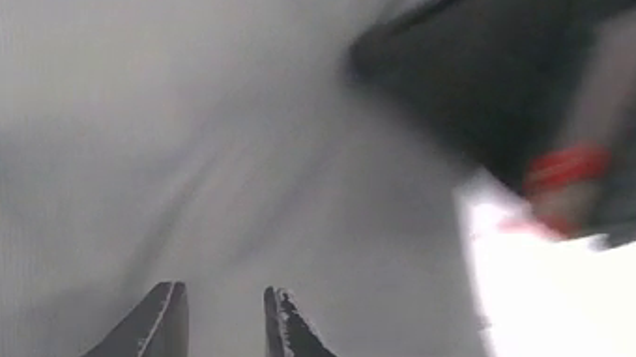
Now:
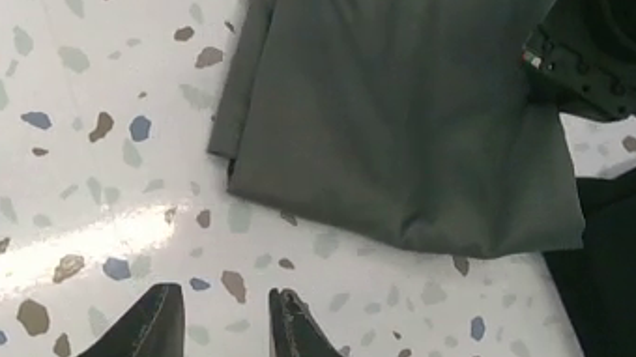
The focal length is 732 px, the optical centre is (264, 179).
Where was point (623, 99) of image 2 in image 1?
moved
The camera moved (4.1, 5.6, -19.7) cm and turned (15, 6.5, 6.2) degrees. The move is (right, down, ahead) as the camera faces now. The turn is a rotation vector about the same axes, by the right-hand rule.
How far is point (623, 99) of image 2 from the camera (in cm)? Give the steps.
In image 1: it moved, so can't triangulate
Depth by eye ~ 35.6 cm
